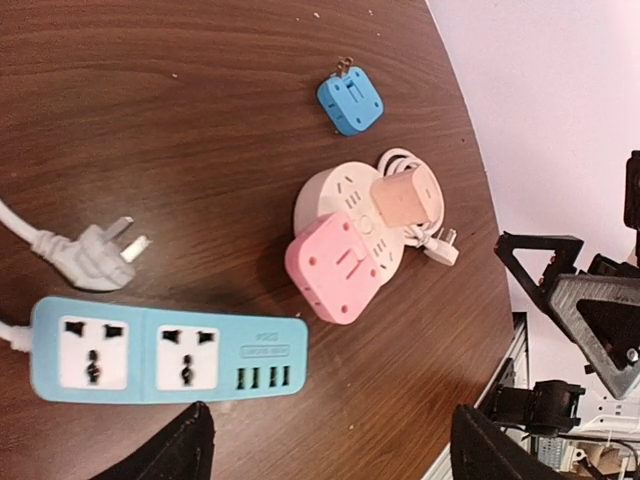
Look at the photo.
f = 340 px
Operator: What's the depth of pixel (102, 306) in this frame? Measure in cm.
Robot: 13.1 cm
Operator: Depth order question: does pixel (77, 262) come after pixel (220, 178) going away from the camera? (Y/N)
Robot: N
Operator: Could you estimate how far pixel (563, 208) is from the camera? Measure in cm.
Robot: 49.5 cm
